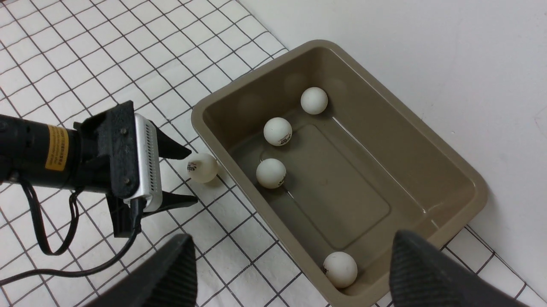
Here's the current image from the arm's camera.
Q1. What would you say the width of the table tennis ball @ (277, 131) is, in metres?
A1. 0.041 metres

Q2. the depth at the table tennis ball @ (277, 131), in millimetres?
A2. 533 millimetres

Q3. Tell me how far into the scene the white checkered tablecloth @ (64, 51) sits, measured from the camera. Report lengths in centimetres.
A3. 63.7 centimetres

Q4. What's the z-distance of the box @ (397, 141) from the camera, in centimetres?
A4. 50.8 centimetres

